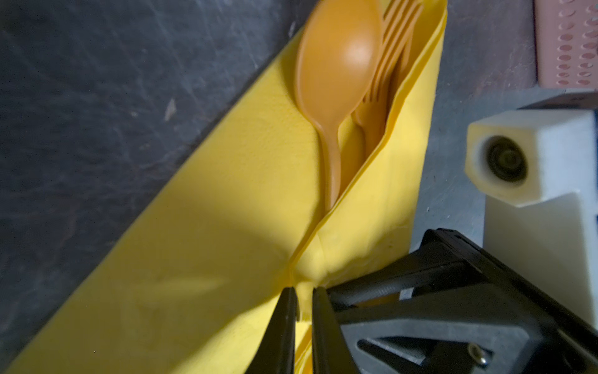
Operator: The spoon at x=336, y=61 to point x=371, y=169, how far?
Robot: 4.6 cm
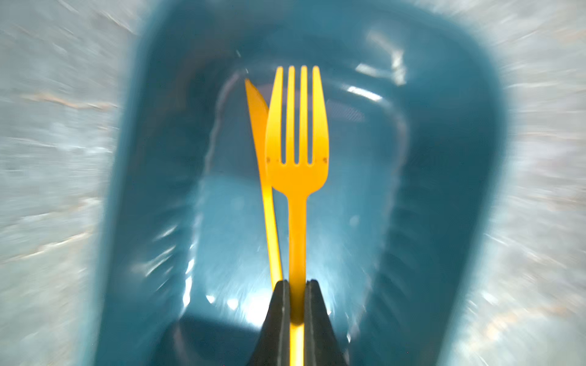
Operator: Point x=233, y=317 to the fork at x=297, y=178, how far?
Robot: 12.7 cm
